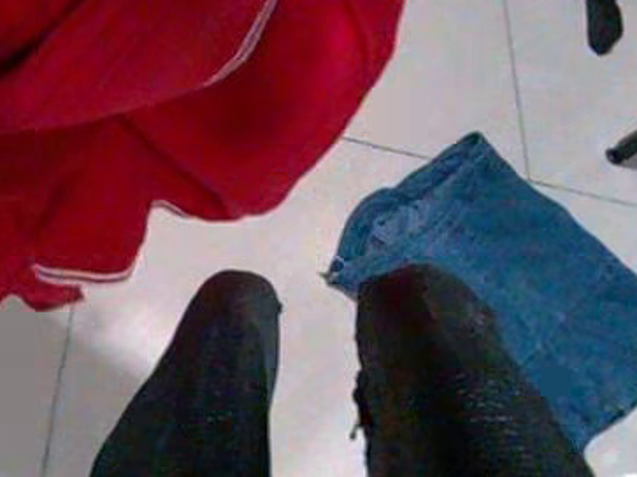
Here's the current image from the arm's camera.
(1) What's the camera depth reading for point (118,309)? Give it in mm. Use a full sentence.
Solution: From the viewpoint of this photo, point (118,309) is 681mm away.
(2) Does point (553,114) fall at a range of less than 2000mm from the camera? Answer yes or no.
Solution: yes
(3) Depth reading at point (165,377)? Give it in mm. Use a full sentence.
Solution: Point (165,377) lies at roughly 72mm from the camera.
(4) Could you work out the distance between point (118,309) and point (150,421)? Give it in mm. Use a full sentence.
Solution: The 3D distance between point (118,309) and point (150,421) comes to 643mm.
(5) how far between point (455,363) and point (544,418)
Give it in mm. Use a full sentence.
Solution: The actual distance between point (455,363) and point (544,418) is close to 10mm.
